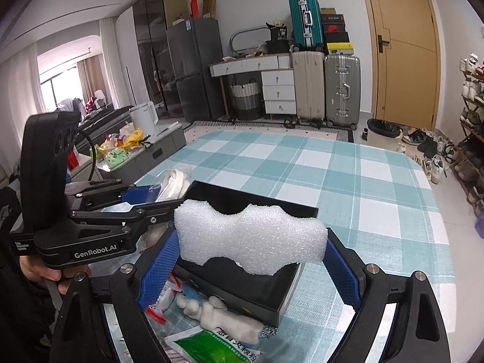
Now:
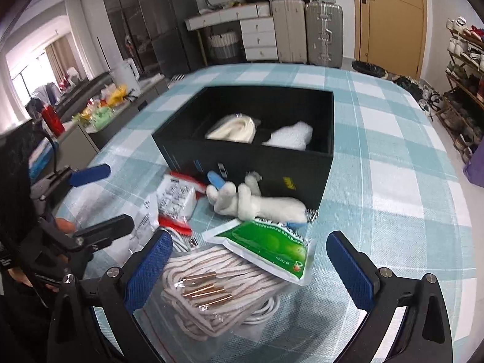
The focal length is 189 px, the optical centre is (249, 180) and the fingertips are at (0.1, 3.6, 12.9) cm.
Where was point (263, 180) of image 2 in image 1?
[225, 301]
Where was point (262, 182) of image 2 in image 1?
[226, 301]
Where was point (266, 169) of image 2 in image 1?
[227, 297]
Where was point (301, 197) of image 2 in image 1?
[260, 318]
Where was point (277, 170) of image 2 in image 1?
[236, 302]
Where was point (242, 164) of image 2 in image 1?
[209, 287]
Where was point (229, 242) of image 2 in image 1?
[182, 350]
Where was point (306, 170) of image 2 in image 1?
[259, 310]
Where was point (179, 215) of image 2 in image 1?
[156, 308]
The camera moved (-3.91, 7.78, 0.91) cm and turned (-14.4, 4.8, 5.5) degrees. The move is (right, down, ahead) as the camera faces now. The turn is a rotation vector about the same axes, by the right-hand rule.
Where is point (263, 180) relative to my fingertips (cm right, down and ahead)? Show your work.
Match in image 1: (225, 301)
Lens distortion: too large to triangulate
Depth by eye ≈ 16.8 cm
Right of the camera = (x - centre x) × depth / focal length = (263 - 249) × 16.8 / 189 = 1.2 cm
Down from the camera = (y - centre y) × depth / focal length = (180 - 180) × 16.8 / 189 = 0.0 cm
Offset = (right, down, depth) - fingertips = (1.2, 0.0, 16.8) - (0.1, 3.6, 12.9) = (1.1, -3.6, 3.9) cm
Between the fingers? no
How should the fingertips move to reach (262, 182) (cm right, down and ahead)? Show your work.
Match in image 1: (226, 301)
Lens distortion: too large to triangulate
Depth by eye ≈ 17.0 cm
Right of the camera = (x - centre x) × depth / focal length = (262 - 249) × 17.0 / 189 = 1.2 cm
Down from the camera = (y - centre y) × depth / focal length = (182 - 180) × 17.0 / 189 = 0.2 cm
Offset = (right, down, depth) - fingertips = (1.2, 0.2, 17.0) - (0.1, 3.6, 12.9) = (1.1, -3.4, 4.1) cm
Between the fingers? no
